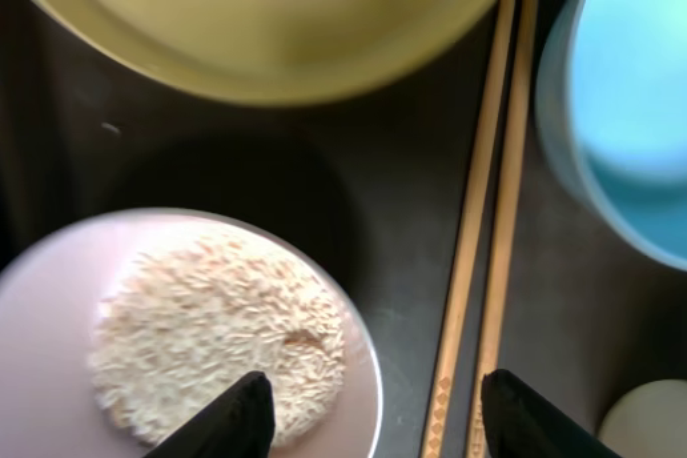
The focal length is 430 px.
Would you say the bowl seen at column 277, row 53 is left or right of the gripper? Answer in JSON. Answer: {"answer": "left"}
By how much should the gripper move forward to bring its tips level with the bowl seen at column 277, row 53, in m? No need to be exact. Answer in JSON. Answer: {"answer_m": 0.09}
